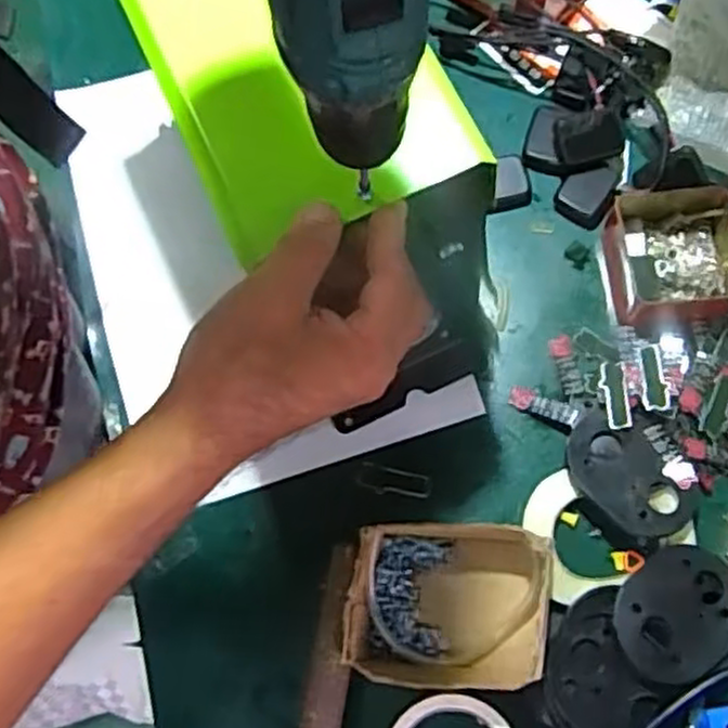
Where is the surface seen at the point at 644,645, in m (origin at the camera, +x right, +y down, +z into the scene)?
(0.200, 0.197, 0.540)

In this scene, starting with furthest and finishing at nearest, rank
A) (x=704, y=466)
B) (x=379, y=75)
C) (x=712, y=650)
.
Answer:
(x=704, y=466), (x=712, y=650), (x=379, y=75)

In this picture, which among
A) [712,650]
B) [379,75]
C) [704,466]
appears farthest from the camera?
[704,466]

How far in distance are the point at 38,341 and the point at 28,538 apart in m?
0.180

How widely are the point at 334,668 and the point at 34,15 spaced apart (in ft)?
2.067

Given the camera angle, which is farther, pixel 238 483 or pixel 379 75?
pixel 238 483

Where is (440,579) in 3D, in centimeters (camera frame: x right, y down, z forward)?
(6.2, 16.0, 59.4)

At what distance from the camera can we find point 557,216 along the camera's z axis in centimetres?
68.2

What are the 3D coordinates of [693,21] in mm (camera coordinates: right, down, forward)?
(296, -303, 677)

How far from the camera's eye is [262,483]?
0.639m

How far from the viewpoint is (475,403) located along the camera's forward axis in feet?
2.105

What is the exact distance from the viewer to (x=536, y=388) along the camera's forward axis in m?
0.643

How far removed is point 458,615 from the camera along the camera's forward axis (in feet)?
1.911

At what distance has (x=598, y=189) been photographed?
671mm

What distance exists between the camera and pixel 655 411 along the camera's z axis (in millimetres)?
608

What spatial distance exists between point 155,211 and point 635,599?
0.509 metres

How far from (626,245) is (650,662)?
33.3cm

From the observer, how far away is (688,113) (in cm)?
65.5

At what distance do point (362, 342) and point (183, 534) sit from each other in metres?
0.334

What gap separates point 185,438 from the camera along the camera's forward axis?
34.6 centimetres

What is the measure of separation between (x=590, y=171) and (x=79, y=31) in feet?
1.577

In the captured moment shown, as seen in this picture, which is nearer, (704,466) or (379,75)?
(379,75)

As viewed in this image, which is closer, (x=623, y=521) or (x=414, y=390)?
(x=623, y=521)
